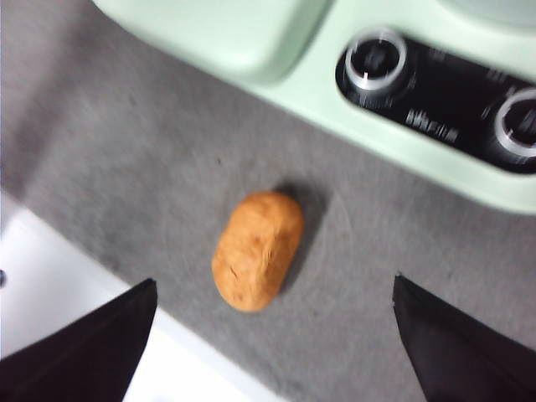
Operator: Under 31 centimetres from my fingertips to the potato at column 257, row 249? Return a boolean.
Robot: true
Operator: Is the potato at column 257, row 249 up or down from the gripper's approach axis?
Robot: down
